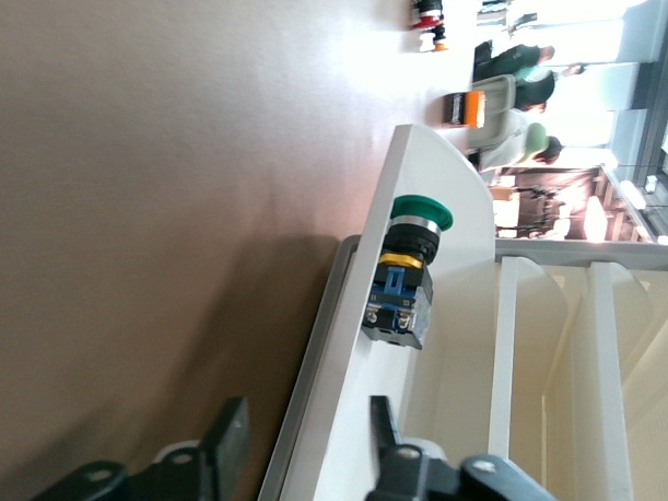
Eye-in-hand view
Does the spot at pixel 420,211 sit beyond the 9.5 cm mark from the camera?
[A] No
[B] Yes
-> B
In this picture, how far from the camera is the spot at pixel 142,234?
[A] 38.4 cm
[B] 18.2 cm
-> B
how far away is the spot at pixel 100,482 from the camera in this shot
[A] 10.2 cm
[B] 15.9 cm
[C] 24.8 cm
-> A
